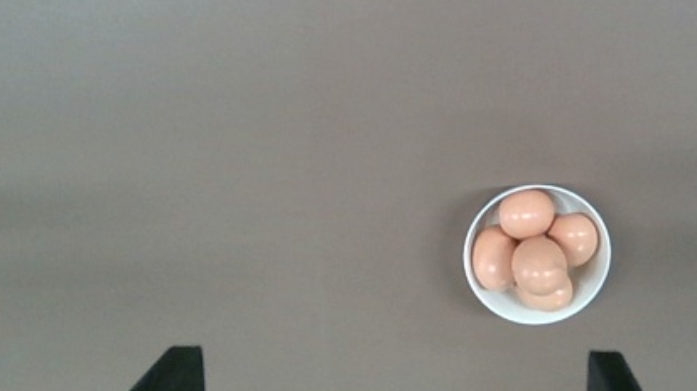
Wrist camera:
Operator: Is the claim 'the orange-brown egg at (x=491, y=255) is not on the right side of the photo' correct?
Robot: No
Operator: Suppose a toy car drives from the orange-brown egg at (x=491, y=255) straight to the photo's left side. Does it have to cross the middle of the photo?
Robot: Yes
